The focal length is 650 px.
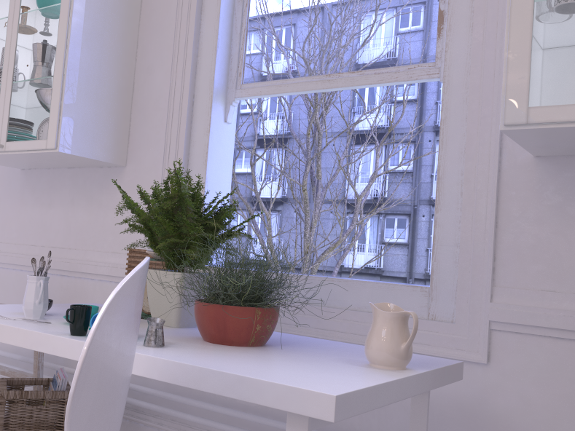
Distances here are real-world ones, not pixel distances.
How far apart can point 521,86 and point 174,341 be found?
1112 mm

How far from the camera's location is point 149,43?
9.82 feet

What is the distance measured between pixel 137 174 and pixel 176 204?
1.02m

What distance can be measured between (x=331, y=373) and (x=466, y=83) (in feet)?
4.00

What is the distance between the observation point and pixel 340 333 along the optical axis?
2.30 metres

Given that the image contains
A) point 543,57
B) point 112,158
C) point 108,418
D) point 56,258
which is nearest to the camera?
point 108,418

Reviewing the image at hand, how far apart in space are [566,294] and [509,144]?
0.49 metres

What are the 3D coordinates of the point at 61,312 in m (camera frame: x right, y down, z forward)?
(-0.77, 0.33, 2.16)

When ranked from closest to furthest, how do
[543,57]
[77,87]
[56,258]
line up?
[543,57] < [77,87] < [56,258]

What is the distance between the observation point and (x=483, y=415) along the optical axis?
2024mm

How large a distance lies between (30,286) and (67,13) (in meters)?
1.35

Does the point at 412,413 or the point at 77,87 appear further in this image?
the point at 77,87

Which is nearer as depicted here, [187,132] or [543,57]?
[543,57]

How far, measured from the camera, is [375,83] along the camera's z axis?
8.16ft

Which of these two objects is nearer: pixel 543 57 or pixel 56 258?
pixel 543 57

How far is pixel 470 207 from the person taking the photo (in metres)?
2.11

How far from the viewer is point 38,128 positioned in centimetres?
274

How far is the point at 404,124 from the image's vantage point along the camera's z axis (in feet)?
19.3

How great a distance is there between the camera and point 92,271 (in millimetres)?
3016

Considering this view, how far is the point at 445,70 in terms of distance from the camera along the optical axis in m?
2.24

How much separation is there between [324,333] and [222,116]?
3.59 feet

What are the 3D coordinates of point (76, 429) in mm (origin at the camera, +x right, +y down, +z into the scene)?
(-300, 304, 904)

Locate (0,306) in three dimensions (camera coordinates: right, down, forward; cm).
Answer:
(-99, 31, 217)
